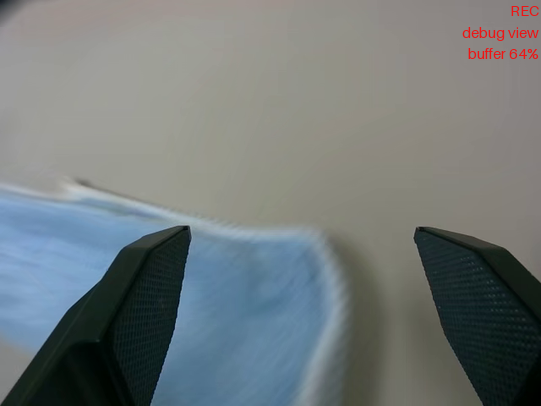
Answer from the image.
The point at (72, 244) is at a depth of 234 mm.
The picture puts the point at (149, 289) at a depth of 71 mm.
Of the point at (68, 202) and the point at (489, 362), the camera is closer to the point at (489, 362).
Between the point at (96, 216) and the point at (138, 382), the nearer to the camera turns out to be the point at (138, 382).
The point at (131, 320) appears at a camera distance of 63 mm.
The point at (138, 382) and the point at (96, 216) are 202 mm apart.
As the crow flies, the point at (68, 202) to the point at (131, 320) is 237 mm.
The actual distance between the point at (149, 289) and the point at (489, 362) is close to 73 mm.
